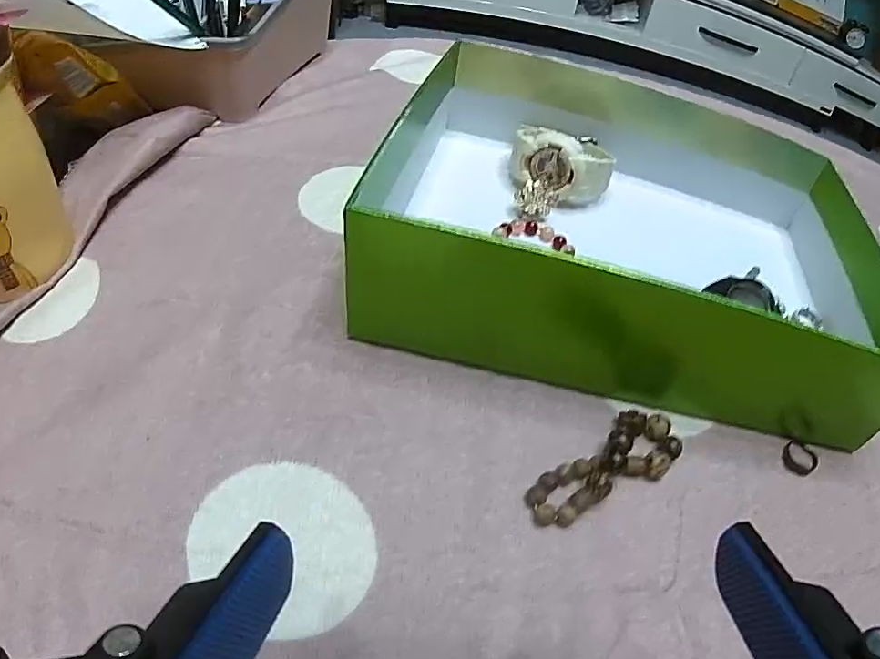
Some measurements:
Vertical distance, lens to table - 7.8 inches.
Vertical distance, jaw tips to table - 3.0 inches.
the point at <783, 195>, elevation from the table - 1.2 inches.
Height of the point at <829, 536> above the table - 0.0 inches.
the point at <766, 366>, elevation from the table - 1.9 inches.
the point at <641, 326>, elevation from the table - 2.0 inches.
